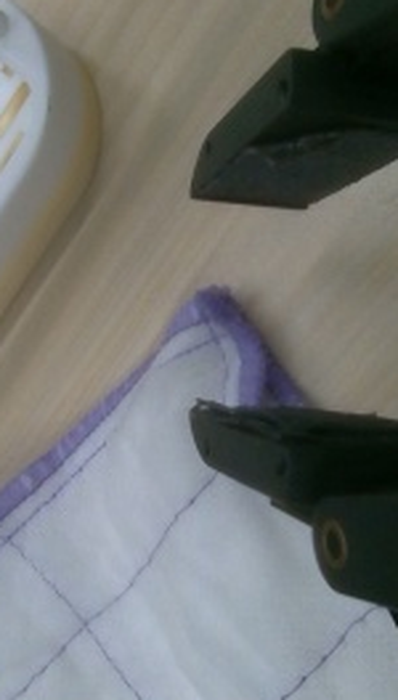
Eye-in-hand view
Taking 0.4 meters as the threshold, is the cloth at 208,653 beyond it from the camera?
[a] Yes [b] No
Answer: [b]
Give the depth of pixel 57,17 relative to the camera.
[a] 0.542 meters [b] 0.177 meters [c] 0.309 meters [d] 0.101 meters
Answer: [b]
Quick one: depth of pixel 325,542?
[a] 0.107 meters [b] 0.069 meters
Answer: [b]
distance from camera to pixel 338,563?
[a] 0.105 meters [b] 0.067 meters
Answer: [b]
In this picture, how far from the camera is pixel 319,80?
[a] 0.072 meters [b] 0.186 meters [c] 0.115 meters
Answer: [a]
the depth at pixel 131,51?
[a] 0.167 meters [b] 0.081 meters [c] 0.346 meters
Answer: [a]
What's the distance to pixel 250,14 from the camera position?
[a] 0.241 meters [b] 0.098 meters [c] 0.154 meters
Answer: [c]
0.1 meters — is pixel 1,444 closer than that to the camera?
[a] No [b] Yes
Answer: [a]
